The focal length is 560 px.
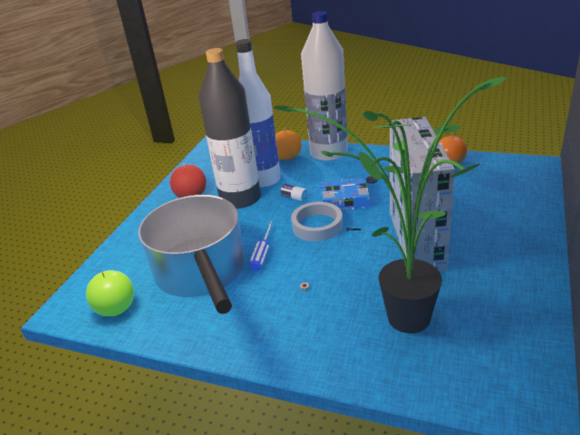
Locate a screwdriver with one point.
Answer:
[260, 252]

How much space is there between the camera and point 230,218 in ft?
3.306

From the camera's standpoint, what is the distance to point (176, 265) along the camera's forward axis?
89.5 centimetres

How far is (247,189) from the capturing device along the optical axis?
112.6 cm

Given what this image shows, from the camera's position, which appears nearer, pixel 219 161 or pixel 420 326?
pixel 420 326

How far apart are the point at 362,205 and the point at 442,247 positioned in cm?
23.0

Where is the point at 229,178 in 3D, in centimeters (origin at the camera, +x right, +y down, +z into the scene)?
(-11.8, -7.7, 110.2)

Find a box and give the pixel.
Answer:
(432, 195)

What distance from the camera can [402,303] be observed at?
2.550 ft

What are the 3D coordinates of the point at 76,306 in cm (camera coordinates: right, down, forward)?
(-36.1, 15.1, 94.3)

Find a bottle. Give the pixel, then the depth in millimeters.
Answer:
[324,89], 1174 millimeters

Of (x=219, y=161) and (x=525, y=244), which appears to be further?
(x=219, y=161)

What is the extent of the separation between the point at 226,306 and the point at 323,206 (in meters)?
0.397

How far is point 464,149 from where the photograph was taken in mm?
1161

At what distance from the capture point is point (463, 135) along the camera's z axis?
267.3 centimetres

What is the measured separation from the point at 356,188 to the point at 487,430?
539mm

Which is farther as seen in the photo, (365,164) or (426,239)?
(426,239)

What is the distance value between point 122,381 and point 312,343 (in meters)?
1.019

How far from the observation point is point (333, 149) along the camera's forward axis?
49.41 inches

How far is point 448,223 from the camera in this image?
0.873 metres
